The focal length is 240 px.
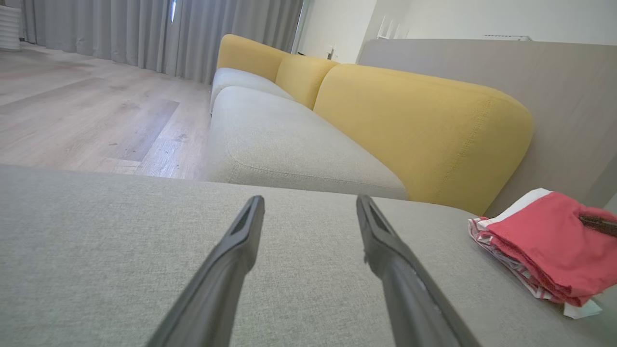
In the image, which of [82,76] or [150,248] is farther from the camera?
[82,76]

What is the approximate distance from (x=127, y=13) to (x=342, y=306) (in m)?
3.758

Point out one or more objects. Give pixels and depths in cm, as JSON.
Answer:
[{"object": "red garment", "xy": [544, 246], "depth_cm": 32.0}, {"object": "sofa", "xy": [284, 145], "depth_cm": 61.7}]

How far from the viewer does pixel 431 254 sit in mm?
310

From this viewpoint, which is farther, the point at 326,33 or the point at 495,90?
the point at 326,33

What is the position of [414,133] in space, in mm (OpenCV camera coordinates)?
(354, -170, 786)

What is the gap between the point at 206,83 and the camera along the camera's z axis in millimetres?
3131

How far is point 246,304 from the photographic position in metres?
0.173

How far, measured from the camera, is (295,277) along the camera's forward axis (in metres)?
0.208

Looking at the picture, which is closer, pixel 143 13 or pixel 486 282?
pixel 486 282

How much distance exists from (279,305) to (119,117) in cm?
165.1

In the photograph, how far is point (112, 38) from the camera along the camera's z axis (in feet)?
8.519

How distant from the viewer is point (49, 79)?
154.7 centimetres

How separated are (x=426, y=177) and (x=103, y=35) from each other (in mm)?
3688

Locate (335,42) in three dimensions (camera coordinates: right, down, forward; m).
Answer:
(0.239, -1.271, 2.088)

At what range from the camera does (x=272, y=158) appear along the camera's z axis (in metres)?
0.551

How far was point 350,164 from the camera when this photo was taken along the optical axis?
0.666 metres

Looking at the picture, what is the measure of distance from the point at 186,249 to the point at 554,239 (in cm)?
46.3
